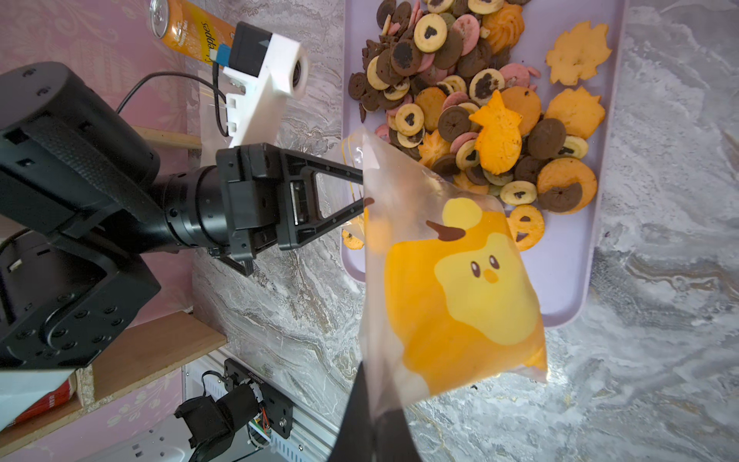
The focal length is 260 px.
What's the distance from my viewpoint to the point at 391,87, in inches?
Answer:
I'd say 11.2 inches.
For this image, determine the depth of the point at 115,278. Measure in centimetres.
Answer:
Close to 16.7 centimetres.
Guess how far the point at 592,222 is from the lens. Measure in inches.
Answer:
8.8 inches.
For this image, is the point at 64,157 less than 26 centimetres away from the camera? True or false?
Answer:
true
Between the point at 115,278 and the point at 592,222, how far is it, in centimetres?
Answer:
About 36.4 centimetres apart.
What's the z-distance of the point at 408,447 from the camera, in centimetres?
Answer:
Around 6.1 centimetres.
